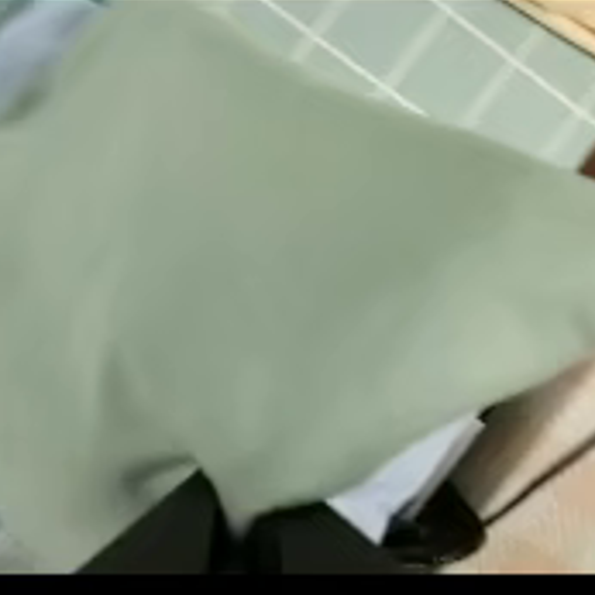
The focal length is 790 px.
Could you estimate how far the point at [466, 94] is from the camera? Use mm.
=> Approximately 485 mm
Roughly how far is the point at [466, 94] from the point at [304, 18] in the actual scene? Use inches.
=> Approximately 4.2 in
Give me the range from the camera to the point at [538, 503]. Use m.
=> Approximately 0.522 m
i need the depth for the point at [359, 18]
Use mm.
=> Approximately 472 mm
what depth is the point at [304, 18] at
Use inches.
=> Approximately 18.3 in
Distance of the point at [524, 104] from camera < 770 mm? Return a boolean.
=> True
